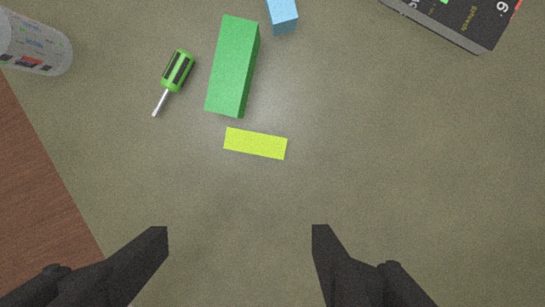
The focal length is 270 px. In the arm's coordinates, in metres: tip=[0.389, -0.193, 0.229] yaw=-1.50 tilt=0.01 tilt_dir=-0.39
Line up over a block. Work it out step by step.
Block: pixel (255, 142)
Where the gripper would land: (262, 165)
Error right in the picture ≈ -0.008 m
Error up in the picture ≈ 0.032 m
Picture right, in the arm's axes = (cos(yaw), sin(yaw)) = (cos(-1.50), sin(-1.50)) = (0.071, -0.997)
Picture up, in the arm's axes = (-sin(yaw), cos(yaw)) = (0.997, 0.071)
Move = error right · picture right + error up · picture up = -0.008 · (0.071, -0.997) + 0.032 · (0.997, 0.071) = (0.031, 0.010) m
New position = tip + move = (0.389, -0.193) + (0.031, 0.010) = (0.420, -0.183) m
Length of the move = √(0.031² + 0.010²) = 0.033 m
Lined up already (within 0.02 m)? 0.033 ≥ 0.02, so no
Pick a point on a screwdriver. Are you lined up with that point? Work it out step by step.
Screwdriver: pixel (174, 76)
Where the gripper would land: (262, 165)
Error right in the picture ≈ -0.102 m
Error up in the picture ≈ 0.116 m
Picture right, in the arm's axes = (cos(yaw), sin(yaw)) = (cos(-1.50), sin(-1.50)) = (0.071, -0.997)
Picture up, in the arm's axes = (-sin(yaw), cos(yaw)) = (0.997, 0.071)
Move = error right · picture right + error up · picture up = -0.102 · (0.071, -0.997) + 0.116 · (0.997, 0.071) = (0.108, 0.110) m
New position = tip + move = (0.389, -0.193) + (0.108, 0.110) = (0.497, -0.083) m
Length of the move = √(0.108² + 0.110²) = 0.154 m
Lined up (within 0.02 m)? 0.154 ≥ 0.02, so no
